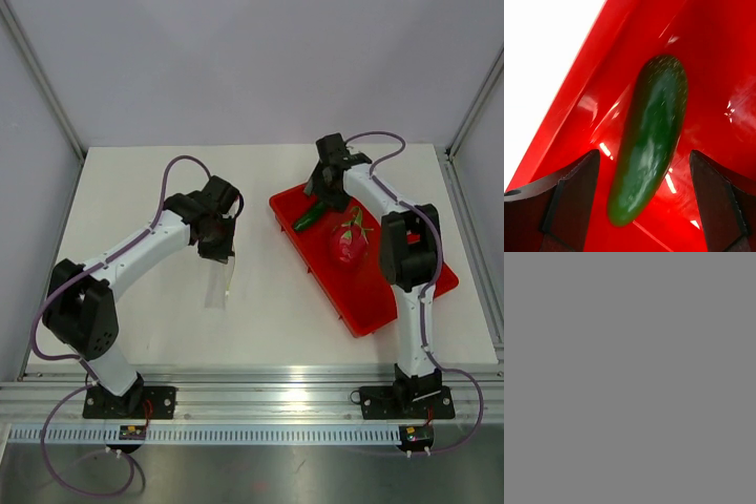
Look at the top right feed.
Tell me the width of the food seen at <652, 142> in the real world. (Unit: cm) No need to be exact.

It's about 4 cm across.

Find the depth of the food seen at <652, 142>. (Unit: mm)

The food seen at <652, 142> sits about 148 mm away.

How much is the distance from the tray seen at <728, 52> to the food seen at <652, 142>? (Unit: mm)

I'd say 87 mm.

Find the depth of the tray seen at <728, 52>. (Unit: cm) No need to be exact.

15 cm, roughly.

